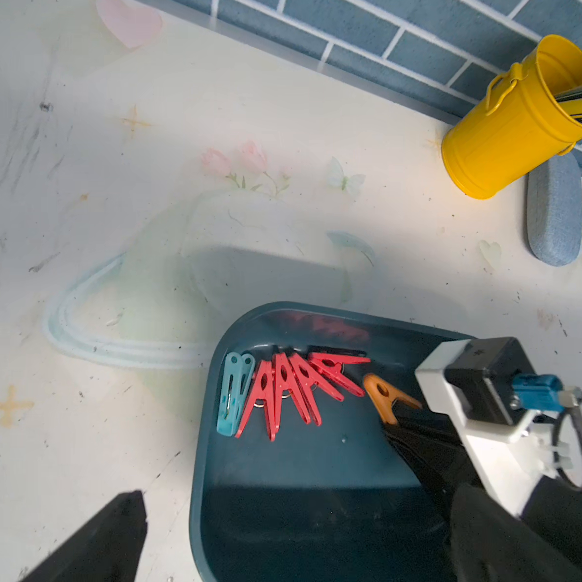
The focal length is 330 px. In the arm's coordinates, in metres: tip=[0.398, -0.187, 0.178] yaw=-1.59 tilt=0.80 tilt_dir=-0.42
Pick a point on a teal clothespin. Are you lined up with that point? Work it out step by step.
Teal clothespin: pixel (238, 363)
Where the gripper would land if lowered vertically: (218, 435)
Offset right in the image ~ 0.008 m
Offset up in the image ~ 0.045 m
Image right, in the arm's axes = (cos(yaw), sin(yaw)) = (cos(-1.59), sin(-1.59)) = (-0.019, -1.000)
Image up, in the arm's axes = (-sin(yaw), cos(yaw)) = (1.000, -0.019)
Move = offset right * image right + offset up * image up = 0.008 * (-0.019, -1.000) + 0.045 * (1.000, -0.019) = (0.045, -0.009) m
Target = tip + move = (0.398, -0.187) + (0.045, -0.009) = (0.443, -0.196) m
Distance to move = sqrt(0.045**2 + (-0.009)**2) = 0.046 m
Lined up (within 0.02 m)? 0.046 >= 0.02, so no
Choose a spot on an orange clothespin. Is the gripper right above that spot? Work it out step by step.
Orange clothespin: pixel (385, 394)
Where the gripper would land if lowered vertically: (218, 435)
Offset right in the image ~ 0.127 m
Offset up in the image ~ 0.025 m
Image right, in the arm's axes = (cos(yaw), sin(yaw)) = (cos(-1.59), sin(-1.59)) = (-0.019, -1.000)
Image up, in the arm's axes = (-sin(yaw), cos(yaw)) = (1.000, -0.019)
Move = offset right * image right + offset up * image up = 0.127 * (-0.019, -1.000) + 0.025 * (1.000, -0.019) = (0.023, -0.127) m
Target = tip + move = (0.398, -0.187) + (0.023, -0.127) = (0.421, -0.314) m
Distance to move = sqrt(0.023**2 + (-0.127)**2) = 0.129 m
Lined up (within 0.02 m)? 0.129 >= 0.02, so no
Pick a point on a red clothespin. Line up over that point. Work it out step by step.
Red clothespin: pixel (261, 390)
Where the gripper would land if lowered vertically: (218, 435)
Offset right in the image ~ 0.029 m
Offset up in the image ~ 0.029 m
Image right, in the arm's axes = (cos(yaw), sin(yaw)) = (cos(-1.59), sin(-1.59)) = (-0.019, -1.000)
Image up, in the arm's axes = (-sin(yaw), cos(yaw)) = (1.000, -0.019)
Move = offset right * image right + offset up * image up = 0.029 * (-0.019, -1.000) + 0.029 * (1.000, -0.019) = (0.028, -0.030) m
Target = tip + move = (0.398, -0.187) + (0.028, -0.030) = (0.426, -0.217) m
Distance to move = sqrt(0.028**2 + (-0.030)**2) = 0.041 m
Lined up to begin with (within 0.02 m)? 0.041 >= 0.02, so no
